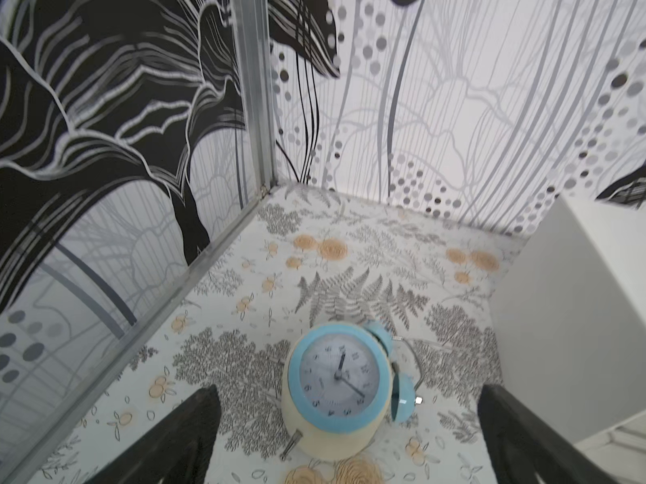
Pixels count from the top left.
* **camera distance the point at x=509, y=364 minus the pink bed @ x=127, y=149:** Not found.
* **the alarm clock camera distance:** 19.8 cm.
